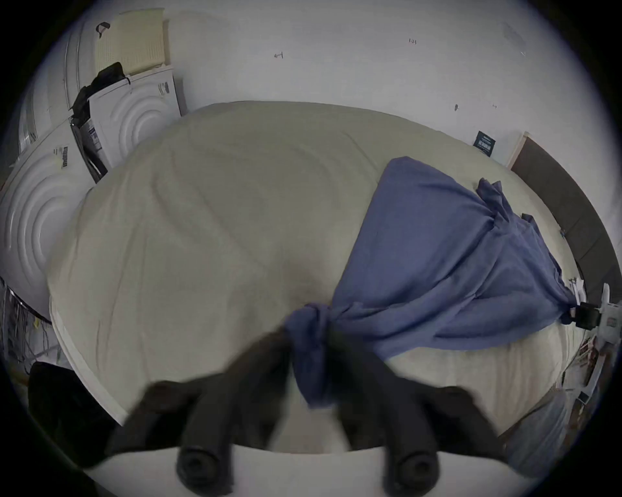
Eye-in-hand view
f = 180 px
between the spot at pixel (272, 296) and the spot at pixel (253, 224) which is further from camera
the spot at pixel (253, 224)
Calculate the distance from the spot at pixel (284, 174) to the spot at pixel (167, 149). No need to be exact.
41 cm
Now determine: the spot at pixel (167, 149) or the spot at pixel (234, 190), which is farther from the camera?
the spot at pixel (167, 149)
how far the spot at pixel (213, 130) from the spot at pixel (272, 296)
No need to be exact.
53 cm
What is the distance between the spot at pixel (253, 224) and the spot at pixel (333, 190), measured point to point? No need to be exact.
12 cm
camera distance: the spot at pixel (213, 130) less than the spot at pixel (333, 190)?
no
Depth estimate for the spot at pixel (284, 174), please. No need to be exact.
26 cm
